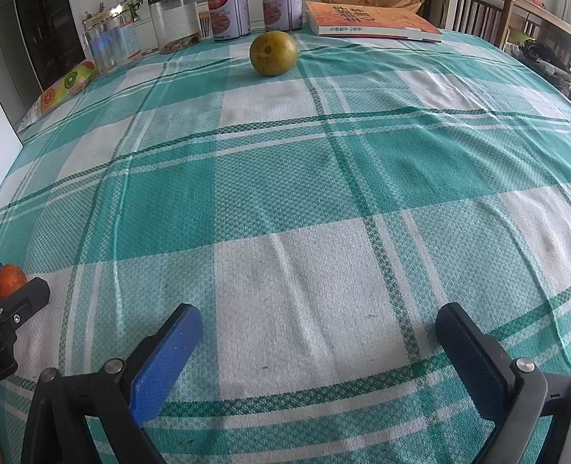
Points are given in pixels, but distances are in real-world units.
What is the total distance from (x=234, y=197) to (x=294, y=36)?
32.2 centimetres

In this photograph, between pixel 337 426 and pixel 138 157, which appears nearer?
pixel 337 426

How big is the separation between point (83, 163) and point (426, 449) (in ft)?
1.024

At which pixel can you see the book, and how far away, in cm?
(367, 22), 30.9 cm

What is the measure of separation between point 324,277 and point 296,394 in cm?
5.2

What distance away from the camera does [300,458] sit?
3.04 inches

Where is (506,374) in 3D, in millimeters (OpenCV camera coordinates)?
(60, 41, 51)

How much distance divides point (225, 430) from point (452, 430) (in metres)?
0.089

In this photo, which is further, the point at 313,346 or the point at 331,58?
the point at 331,58

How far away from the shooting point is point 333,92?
0.215 m

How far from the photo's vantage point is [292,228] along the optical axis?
0.452 ft

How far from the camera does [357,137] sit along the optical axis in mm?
176

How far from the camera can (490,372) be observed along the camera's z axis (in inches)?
2.20

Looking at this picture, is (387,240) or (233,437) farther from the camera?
(387,240)

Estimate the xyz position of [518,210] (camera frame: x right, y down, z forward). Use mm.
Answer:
(145, -13, 127)

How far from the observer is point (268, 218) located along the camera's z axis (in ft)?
0.468

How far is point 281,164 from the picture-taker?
16.6 cm

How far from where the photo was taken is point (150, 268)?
13.2 cm
